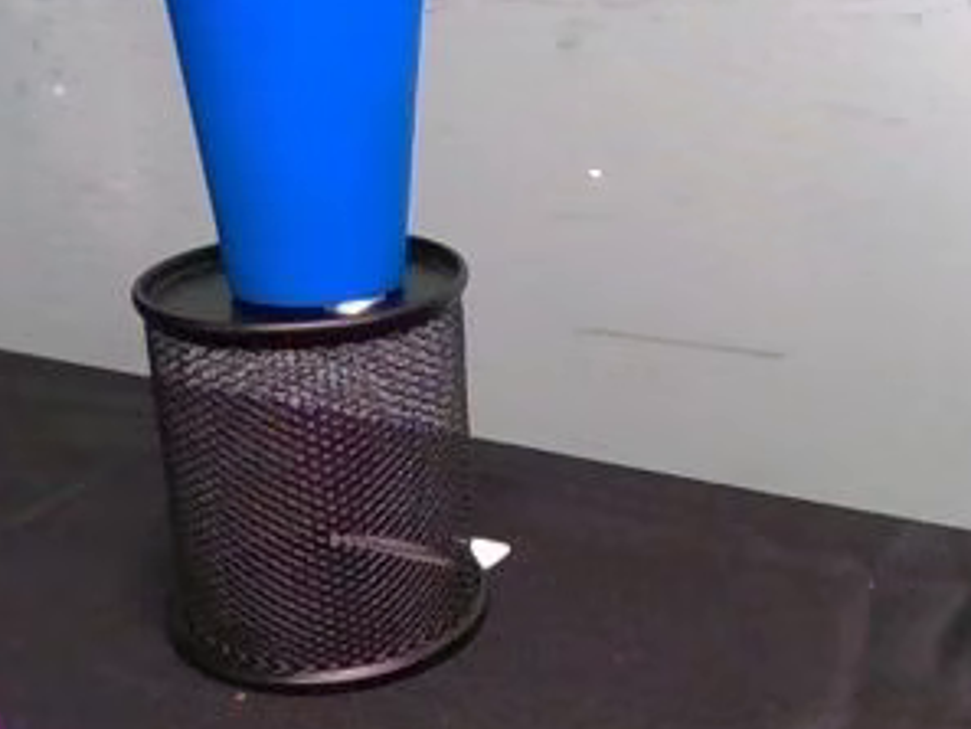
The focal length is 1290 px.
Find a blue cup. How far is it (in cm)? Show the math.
Location: (295, 31)
Opposite edges: (198, 127), (414, 122)
Apparent span = √((414 - 198)² + (127 - 122)²) = 216 px
True span ≈ 5.0 cm
Distance from the camera = focal length · true span / apparent span = 1290 · 5.0 / 216 = 29.9 cm
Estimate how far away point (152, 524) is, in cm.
42.3
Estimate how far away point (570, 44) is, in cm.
68.9
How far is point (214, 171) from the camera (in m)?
0.30
